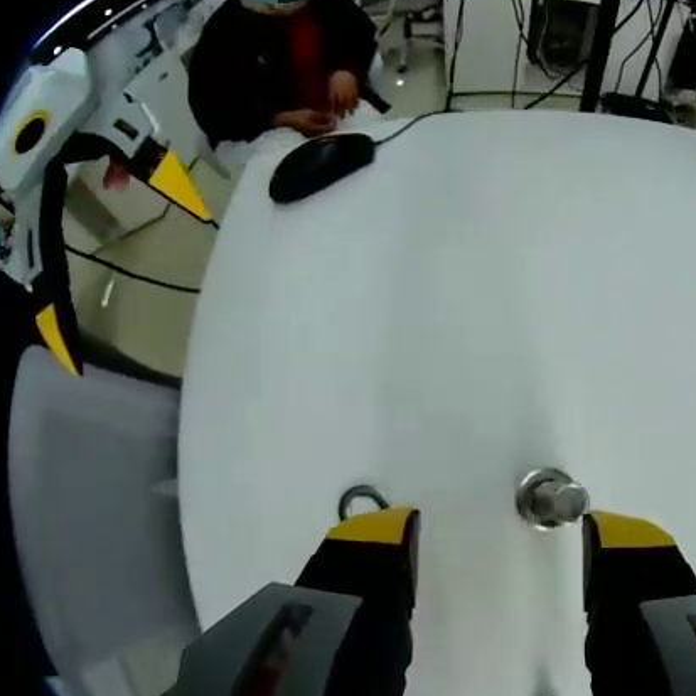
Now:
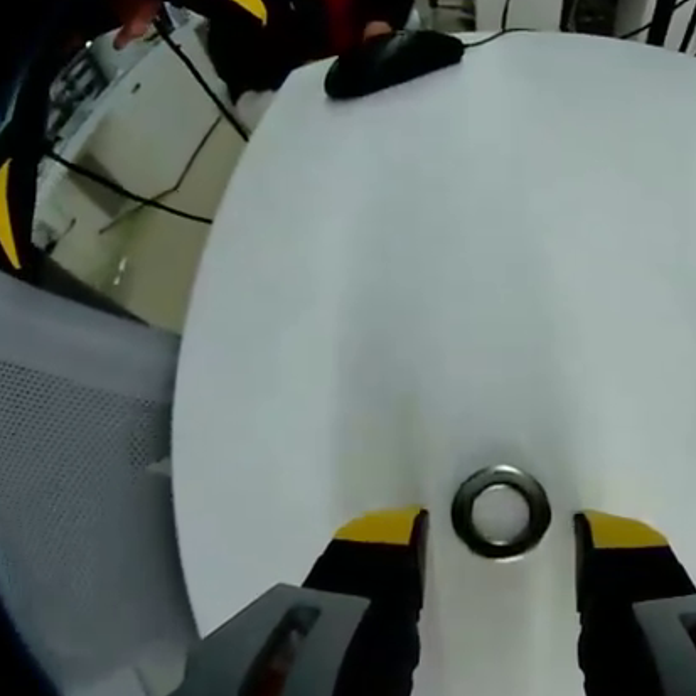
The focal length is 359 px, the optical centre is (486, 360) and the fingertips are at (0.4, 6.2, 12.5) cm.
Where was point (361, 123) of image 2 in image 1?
[305, 220]
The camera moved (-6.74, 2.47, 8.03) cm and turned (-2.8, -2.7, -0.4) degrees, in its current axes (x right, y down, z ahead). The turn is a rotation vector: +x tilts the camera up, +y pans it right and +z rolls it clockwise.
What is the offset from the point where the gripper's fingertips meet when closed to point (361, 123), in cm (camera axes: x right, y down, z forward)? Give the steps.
Match in image 1: (305, 220)
Lens distortion: too large to triangulate
Depth ≈ 18.7 cm
Right of the camera ≈ -8.2 cm
Down from the camera ≈ -15.5 cm
Offset = (right, down, depth) - fingertips = (-8.2, -15.5, 18.7) - (0.4, 6.2, 12.5) = (-8.6, -21.7, 6.2) cm
Is that point where the fingertips would close? no
